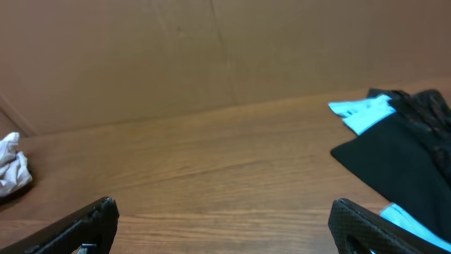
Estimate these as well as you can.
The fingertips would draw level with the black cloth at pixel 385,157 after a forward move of 25.4cm.
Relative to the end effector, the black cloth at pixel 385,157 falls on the right.
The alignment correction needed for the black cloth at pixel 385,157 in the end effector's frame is 27.0cm right and 13.5cm down.
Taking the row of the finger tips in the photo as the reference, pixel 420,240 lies below it.
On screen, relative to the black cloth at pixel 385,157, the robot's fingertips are lower.
